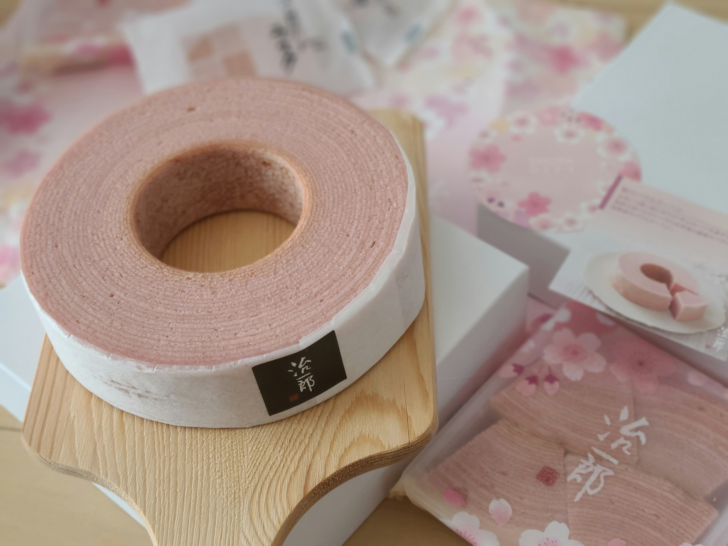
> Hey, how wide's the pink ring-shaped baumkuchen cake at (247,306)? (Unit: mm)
It measures about 143 millimeters.
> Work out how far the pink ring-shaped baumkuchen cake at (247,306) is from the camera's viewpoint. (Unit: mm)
Maybe 378 millimeters.
